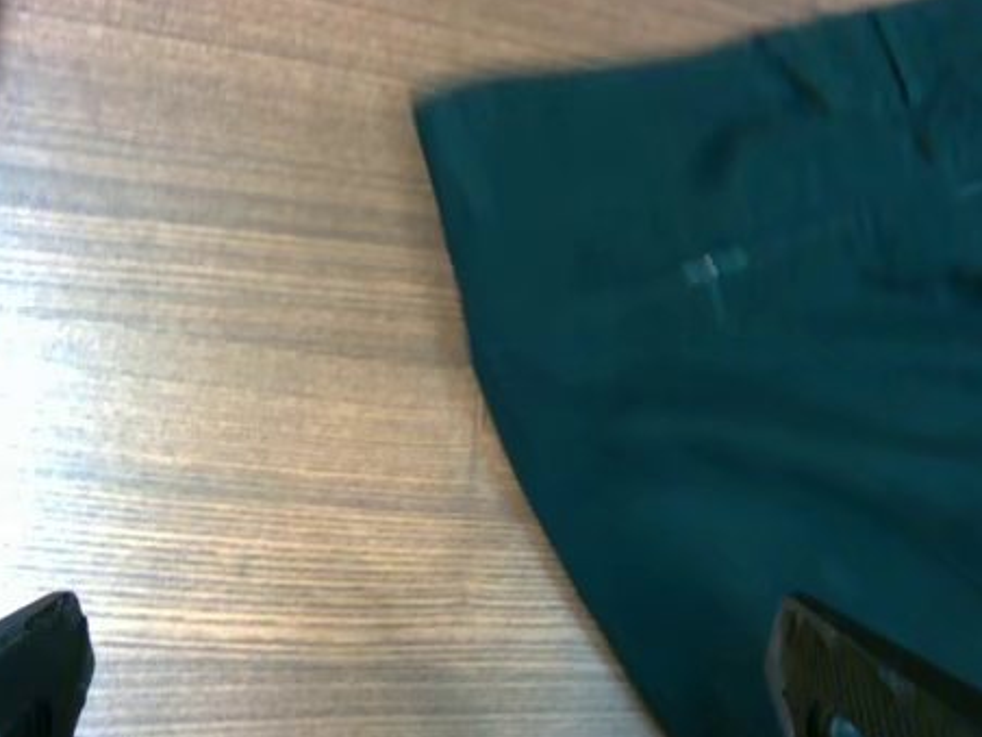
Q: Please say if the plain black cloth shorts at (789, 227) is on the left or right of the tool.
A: Going by the photo, right.
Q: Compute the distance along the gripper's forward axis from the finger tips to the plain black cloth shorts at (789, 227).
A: Still 23.5 centimetres.
